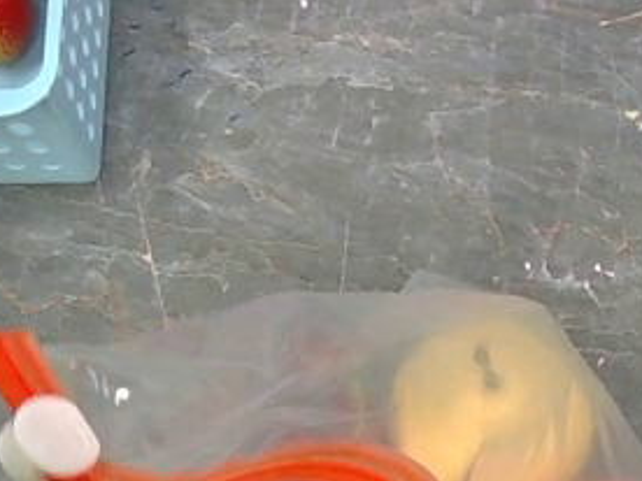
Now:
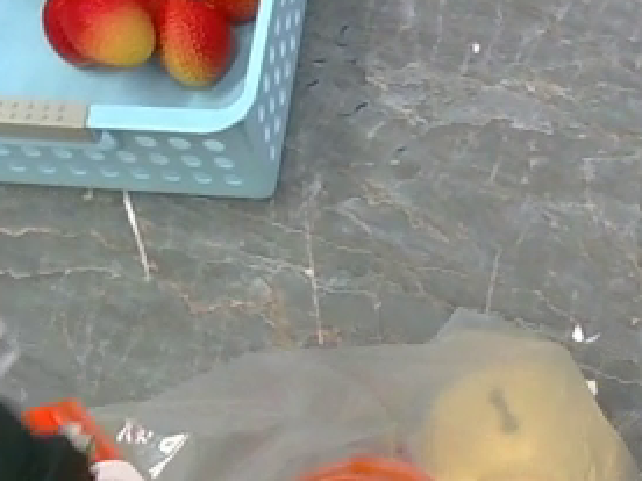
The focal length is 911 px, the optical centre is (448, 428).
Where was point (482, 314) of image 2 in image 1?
[339, 286]
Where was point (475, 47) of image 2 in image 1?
[302, 2]
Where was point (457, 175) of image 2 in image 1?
[296, 141]
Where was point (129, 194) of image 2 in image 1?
out of view
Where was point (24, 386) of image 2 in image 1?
out of view
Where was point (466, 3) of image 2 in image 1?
out of view
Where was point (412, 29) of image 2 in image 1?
out of view
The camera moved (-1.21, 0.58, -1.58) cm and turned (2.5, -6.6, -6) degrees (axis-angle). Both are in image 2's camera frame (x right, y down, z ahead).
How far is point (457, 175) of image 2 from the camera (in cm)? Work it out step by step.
Match in image 1: (296, 141)
Lens distortion: small
Corrected for the turn = (296, 141) rotated by (-2.5, 6.6, 6) degrees = (431, 178)
Disparity in x = 431 - 457 = -26 px
Pixels from centre = 431 - 448 = -17 px
Depth = (focal length * move right - pixels from centre * move ahead) / disparity = (911 * (-1.21) - (-17) * (-1.58)) / (-26) = (-1102.31 - 26.86) / (-26) = -1129.17 / (-26) = 43.4 cm
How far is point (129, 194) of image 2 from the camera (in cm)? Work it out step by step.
Match in image 1: out of view, so can't triangulate
Depth ≈ 43.6 cm
